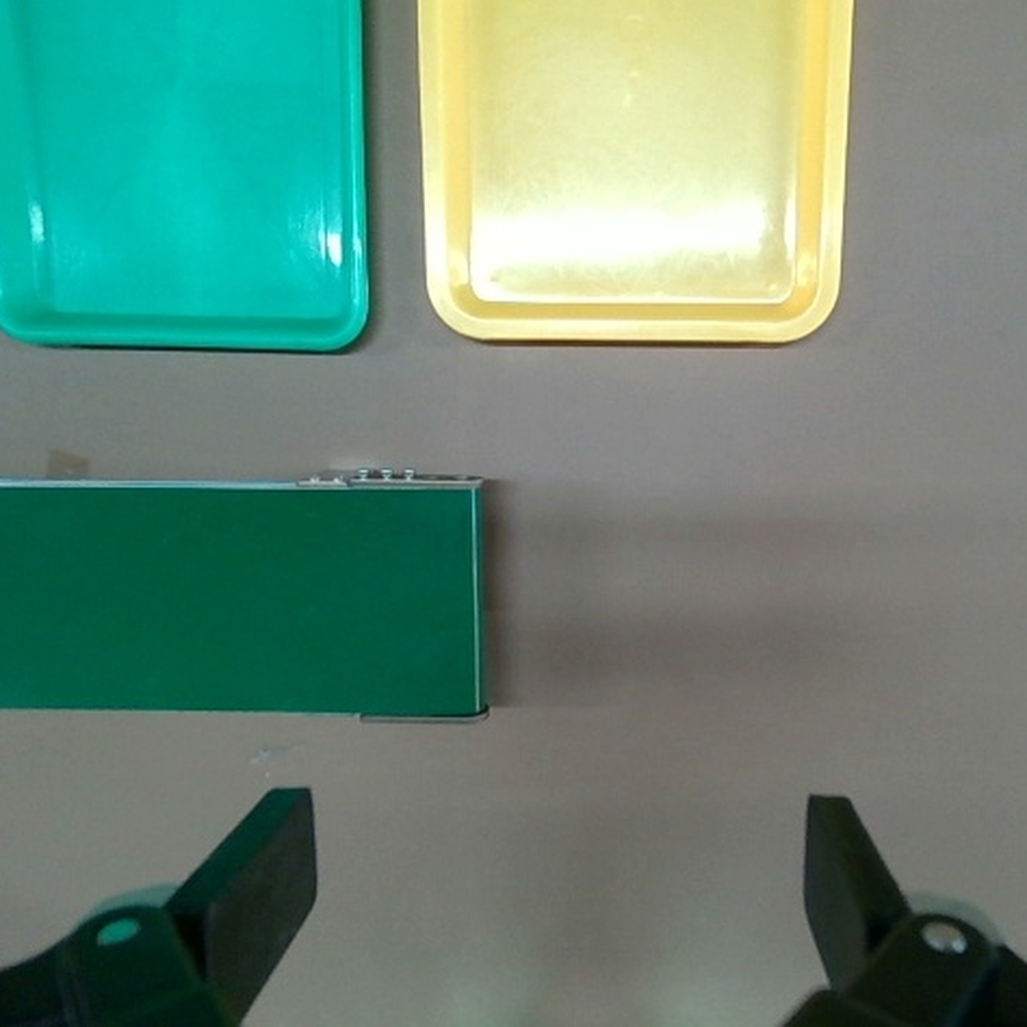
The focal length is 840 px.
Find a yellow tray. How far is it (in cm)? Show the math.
Position in the image: (640, 144)
Edges: (425, 164), (843, 164)
Size in pixels = 843 - 425 = 418 px
Actual size ≈ 26.6 cm
Distance = focal length × actual size / size in pixels = 840 × 26.6 / 418 = 53.5 cm
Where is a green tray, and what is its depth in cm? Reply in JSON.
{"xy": [167, 133], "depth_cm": 54.6}
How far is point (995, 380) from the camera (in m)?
0.569
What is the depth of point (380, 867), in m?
0.640
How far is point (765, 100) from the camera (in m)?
0.540
